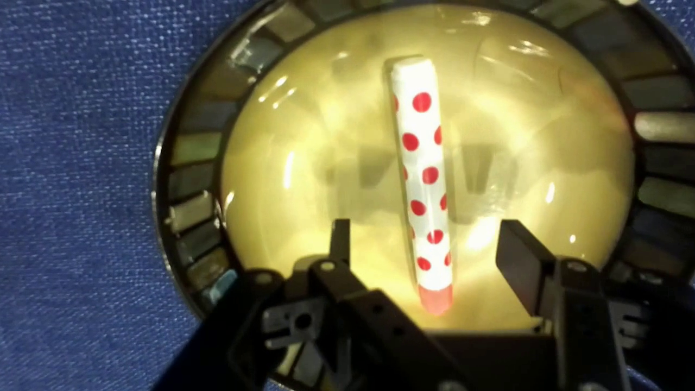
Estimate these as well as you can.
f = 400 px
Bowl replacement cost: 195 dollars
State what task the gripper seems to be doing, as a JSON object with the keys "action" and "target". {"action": "reaching to pick up", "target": "slim white and red object"}
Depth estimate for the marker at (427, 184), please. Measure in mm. 173
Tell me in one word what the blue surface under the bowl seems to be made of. Fabric
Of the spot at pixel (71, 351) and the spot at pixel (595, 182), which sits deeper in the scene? spot at pixel (71, 351)
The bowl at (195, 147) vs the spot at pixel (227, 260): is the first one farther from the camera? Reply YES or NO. NO
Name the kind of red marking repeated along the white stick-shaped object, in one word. Dots
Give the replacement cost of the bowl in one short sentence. Replacing the bowl costs 195 dollars.
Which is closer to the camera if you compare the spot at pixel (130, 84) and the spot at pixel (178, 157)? spot at pixel (178, 157)
